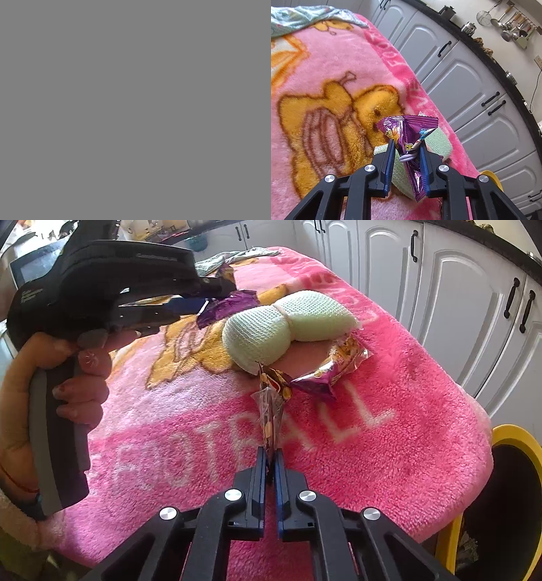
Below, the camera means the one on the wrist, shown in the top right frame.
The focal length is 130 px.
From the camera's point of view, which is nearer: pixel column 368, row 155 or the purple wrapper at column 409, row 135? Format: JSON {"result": "purple wrapper at column 409, row 135"}
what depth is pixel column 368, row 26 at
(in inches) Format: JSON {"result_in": 15.2}
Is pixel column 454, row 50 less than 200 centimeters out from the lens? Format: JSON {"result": true}
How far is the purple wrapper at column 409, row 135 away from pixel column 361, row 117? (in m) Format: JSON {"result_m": 0.095}
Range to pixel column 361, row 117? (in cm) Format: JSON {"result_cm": 17.7}
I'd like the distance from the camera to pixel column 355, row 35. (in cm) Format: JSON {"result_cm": 30.9}
